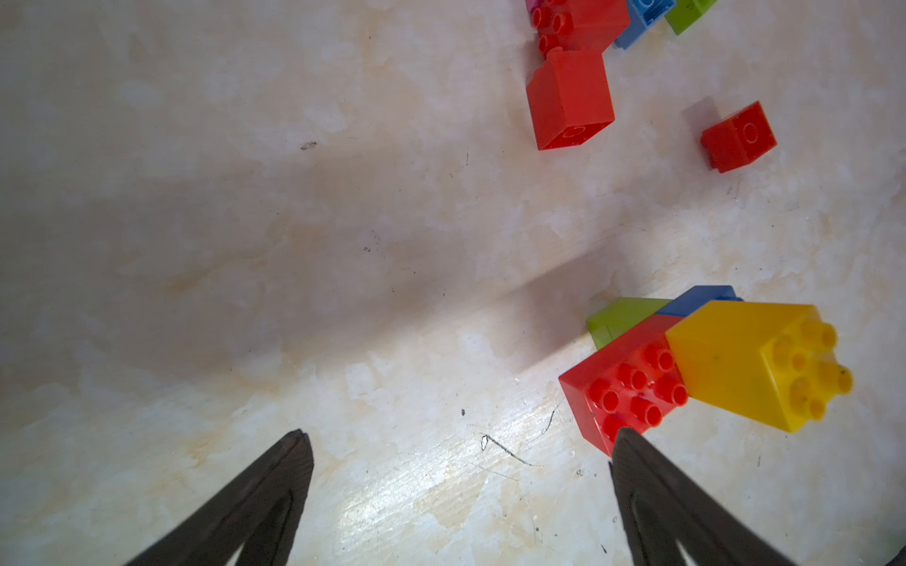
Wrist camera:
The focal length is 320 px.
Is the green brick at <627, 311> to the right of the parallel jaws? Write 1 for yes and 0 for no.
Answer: 1
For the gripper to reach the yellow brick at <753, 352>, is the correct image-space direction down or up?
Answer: up
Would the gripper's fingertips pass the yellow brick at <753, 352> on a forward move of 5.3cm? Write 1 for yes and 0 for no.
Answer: 1
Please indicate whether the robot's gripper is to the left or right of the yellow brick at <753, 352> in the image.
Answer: left
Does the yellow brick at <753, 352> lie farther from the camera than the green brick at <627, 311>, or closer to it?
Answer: closer
